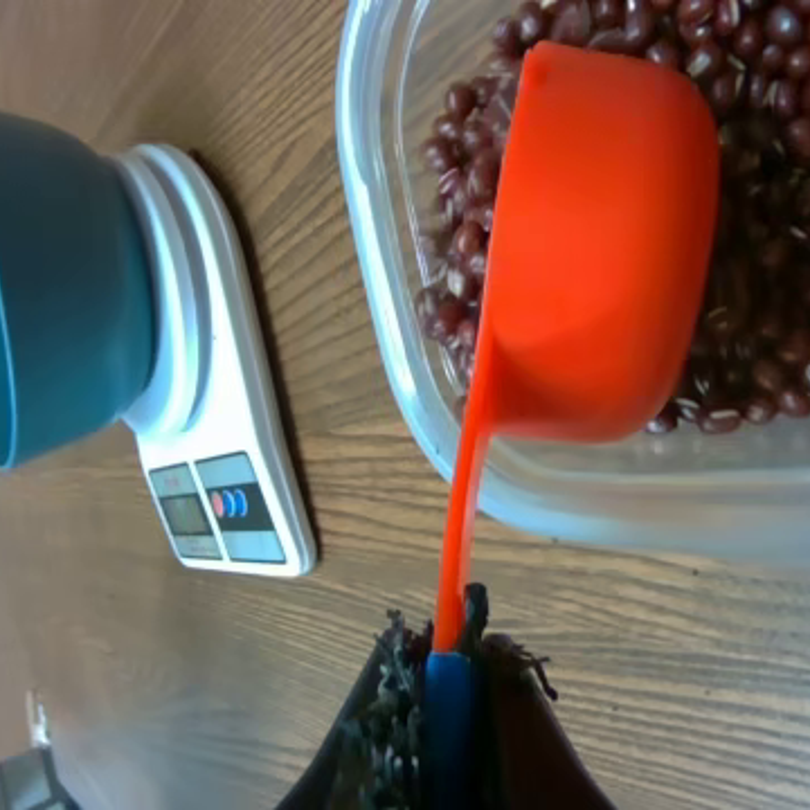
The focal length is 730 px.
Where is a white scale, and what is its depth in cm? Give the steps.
Pixel: (201, 417)
Edge pixels: (135, 146), (242, 572)
Size in pixels = √((242 − 135)² + (572 − 146)²) = 439 px
Real size ≈ 21.3 cm
Distance from the camera = focal length × real size ÷ size in pixels = 730 × 21.3 ÷ 439 = 35.4 cm
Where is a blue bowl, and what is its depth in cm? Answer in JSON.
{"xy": [37, 266], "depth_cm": 27.7}
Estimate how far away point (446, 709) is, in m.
0.071
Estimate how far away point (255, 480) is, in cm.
32.9
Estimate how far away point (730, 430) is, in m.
0.144
